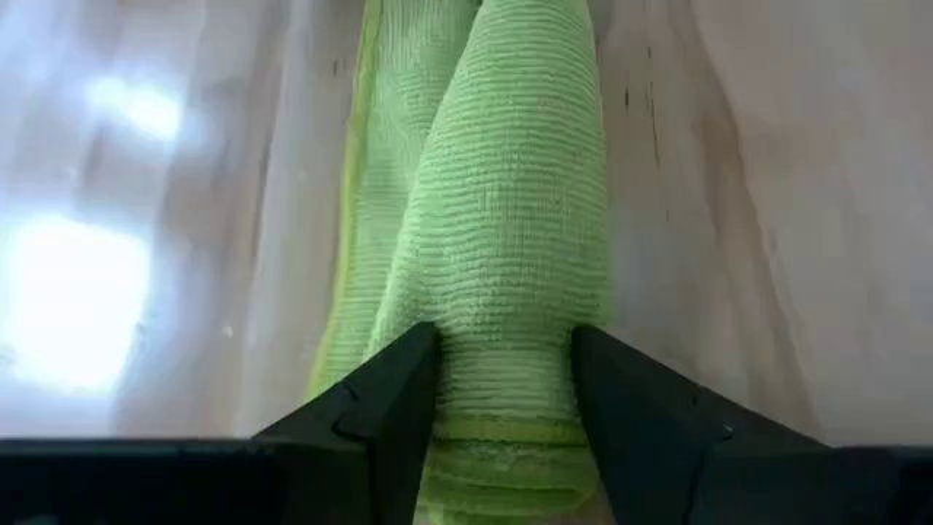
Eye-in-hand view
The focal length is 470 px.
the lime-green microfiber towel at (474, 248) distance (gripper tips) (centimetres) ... 2.5
